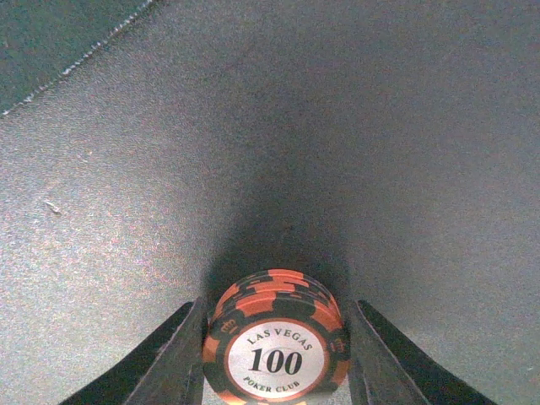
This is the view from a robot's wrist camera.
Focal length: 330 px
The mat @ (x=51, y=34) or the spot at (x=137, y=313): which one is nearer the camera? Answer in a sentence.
Comparing how far the mat @ (x=51, y=34) and the spot at (x=137, y=313) are from the camera, the nearer is the mat @ (x=51, y=34).
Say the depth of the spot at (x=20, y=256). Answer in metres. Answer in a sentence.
Looking through the camera, the spot at (x=20, y=256) is about 0.094 m away.
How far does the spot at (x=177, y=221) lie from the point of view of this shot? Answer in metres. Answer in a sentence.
The depth of the spot at (x=177, y=221) is 0.092 m.
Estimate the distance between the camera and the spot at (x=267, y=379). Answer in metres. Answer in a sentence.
The photo places the spot at (x=267, y=379) at a depth of 0.084 m.
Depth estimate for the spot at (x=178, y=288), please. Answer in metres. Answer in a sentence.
From the viewpoint of this photo, the spot at (x=178, y=288) is 0.099 m away.
